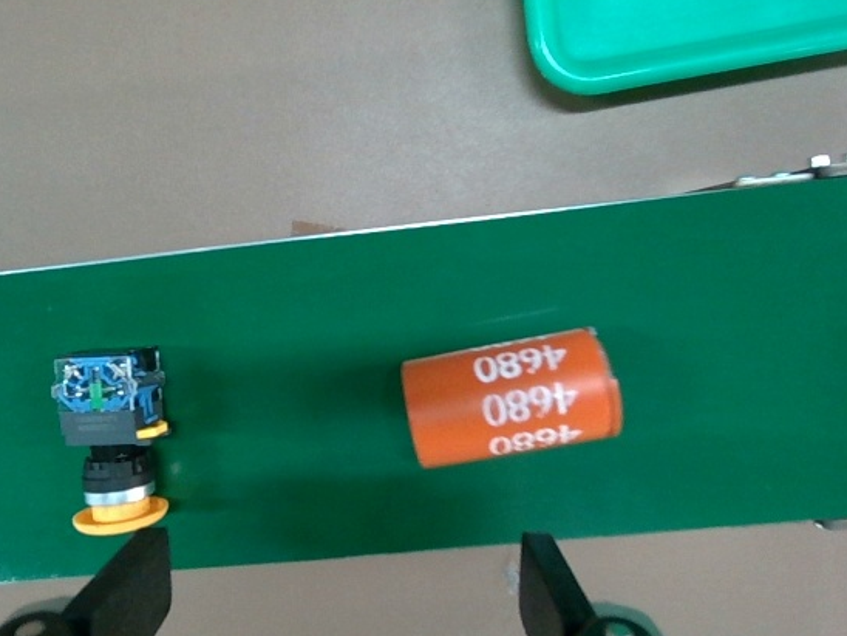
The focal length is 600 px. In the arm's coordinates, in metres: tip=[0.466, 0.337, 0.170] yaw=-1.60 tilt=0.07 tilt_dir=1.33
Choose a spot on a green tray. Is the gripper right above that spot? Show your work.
Green tray: at (614, 20)
Going straight down, the gripper lands at: (379, 438)
Gap right in the picture ≈ 0.118 m
Gap up in the picture ≈ 0.201 m
Picture right, in the arm's axes = (cos(yaw), sin(yaw)) = (cos(-1.60), sin(-1.60)) = (-0.029, -1.000)
Picture up, in the arm's axes = (-sin(yaw), cos(yaw)) = (1.000, -0.029)
Move = gap right × picture right + gap up × picture up = 0.118 × (-0.029, -1.000) + 0.201 × (1.000, -0.029) = (0.198, -0.124) m
Target = tip + move = (0.466, 0.337) + (0.198, -0.124) = (0.664, 0.213) m
Distance to move = √(0.198² + (-0.124)²) = 0.234 m
Lined up (within 0.02 m)? 0.234 ≥ 0.02, so no
